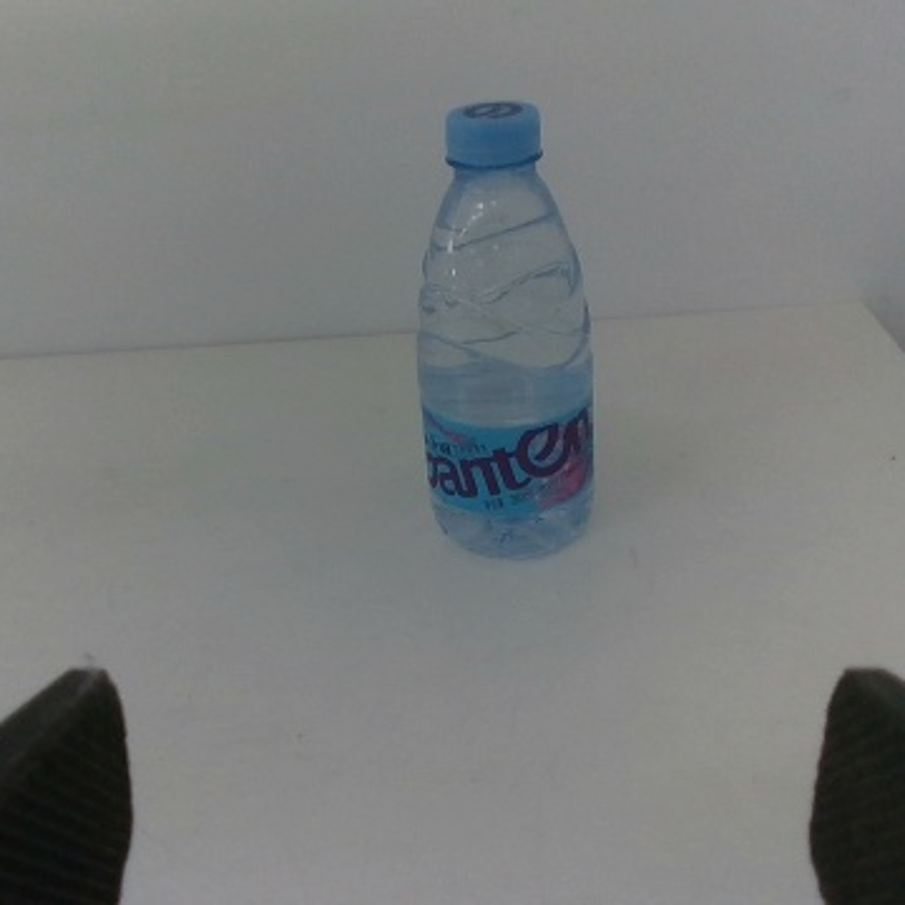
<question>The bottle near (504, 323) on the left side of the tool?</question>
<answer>Nope</answer>
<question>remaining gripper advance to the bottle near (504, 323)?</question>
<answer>282 mm</answer>
